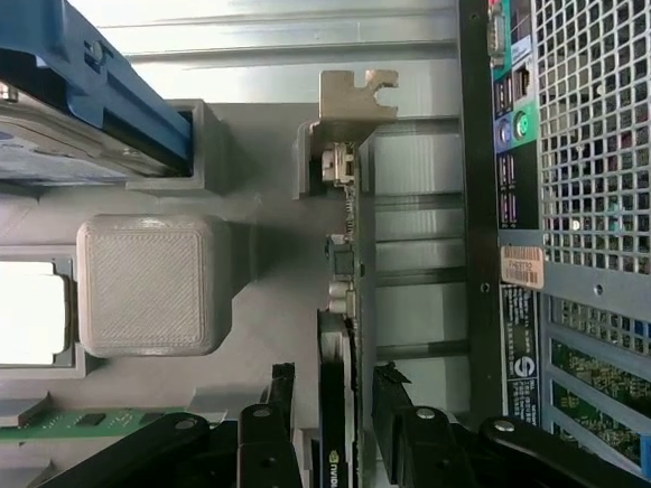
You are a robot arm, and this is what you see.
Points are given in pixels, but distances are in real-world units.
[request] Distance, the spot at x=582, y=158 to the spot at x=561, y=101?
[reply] ~2.5 centimeters
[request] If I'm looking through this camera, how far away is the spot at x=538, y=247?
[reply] ~18.3 centimeters
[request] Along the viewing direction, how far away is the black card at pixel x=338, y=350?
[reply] ~15.4 centimeters
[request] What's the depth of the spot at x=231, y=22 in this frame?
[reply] ~22.8 centimeters
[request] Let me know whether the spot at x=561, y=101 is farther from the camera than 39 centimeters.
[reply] no
